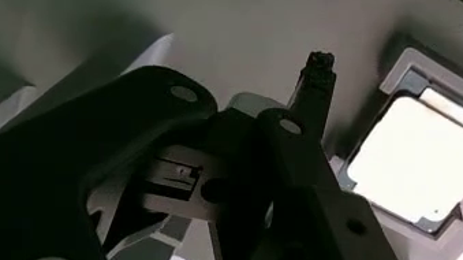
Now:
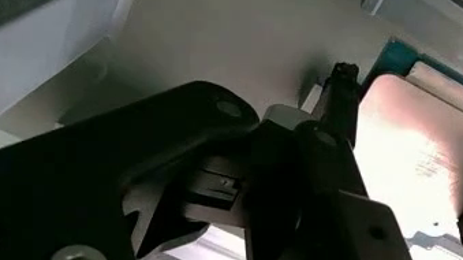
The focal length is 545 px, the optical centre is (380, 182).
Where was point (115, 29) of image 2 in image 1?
hidden
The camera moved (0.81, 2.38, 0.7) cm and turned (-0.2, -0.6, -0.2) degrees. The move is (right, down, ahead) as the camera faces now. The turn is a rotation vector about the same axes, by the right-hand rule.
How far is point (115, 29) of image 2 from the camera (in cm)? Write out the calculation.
Same point in image 1: hidden, so can't triangulate
Depth ≈ 18.7 cm
